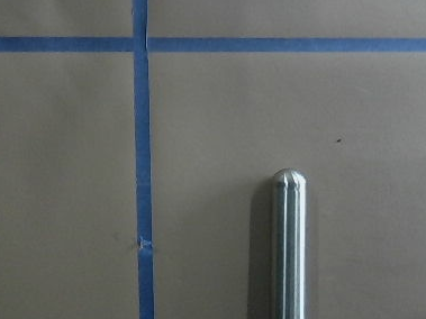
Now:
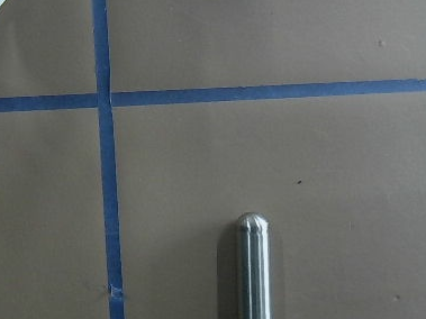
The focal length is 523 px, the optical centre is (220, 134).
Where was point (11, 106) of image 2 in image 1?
[44, 46]
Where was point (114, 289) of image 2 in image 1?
[143, 241]
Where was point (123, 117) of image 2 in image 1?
[159, 64]
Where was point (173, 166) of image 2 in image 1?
[209, 117]
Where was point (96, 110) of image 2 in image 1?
[131, 55]
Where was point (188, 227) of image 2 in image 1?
[222, 181]
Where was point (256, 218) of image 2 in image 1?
[294, 174]
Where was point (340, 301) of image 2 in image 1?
[374, 265]
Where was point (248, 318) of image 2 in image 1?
[282, 277]
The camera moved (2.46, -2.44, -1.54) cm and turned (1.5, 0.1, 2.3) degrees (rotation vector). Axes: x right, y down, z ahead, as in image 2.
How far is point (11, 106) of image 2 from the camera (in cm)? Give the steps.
Same point in image 1: (44, 46)
Lens distortion: small
Corrected for the turn = (44, 46) rotated by (-1.5, -0.1, -2.3) degrees = (41, 67)
Parallax in y = 67 − 106 = -39 px
Pixels from centre = 67 − 134 = -67 px
Depth = (focal length × move down − pixels from centre × move ahead) / parallax = (523 × (-2.44) − (-67) × (-1.54)) / (-39) = (-1276.12 − 103.18) / (-39) = -1379.3 / (-39) = 35.4 cm
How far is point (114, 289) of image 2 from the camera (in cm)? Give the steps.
Same point in image 1: (143, 241)
Lens distortion: small
Corrected for the turn = (143, 241) rotated by (-1.5, -0.1, -2.3) degrees = (146, 258)
Parallax in x = 146 − 114 = 32 px
Pixels from centre = 146 − 220 = -74 px
Depth = (focal length × move right − pixels from centre × move ahead) / parallax = (523 × 2.46 − (-74) × (-1.54)) / 32 = (1286.58 − 113.96) / 32 = 1172.62 / 32 = 36.6 cm
